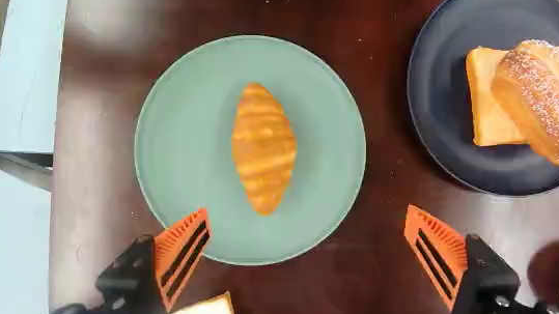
is the croissant thinner than 8.8 centimetres across
Yes
Tell me the distance between the camera and the dark plate at x=443, y=29.
Around 27.8 centimetres
Which is the more distant of the toast slice and the bun?
The toast slice
I'd like the distance from the camera to the green plate at x=177, y=118.
Around 27.6 centimetres
So how long's the croissant?
Around 13.6 centimetres
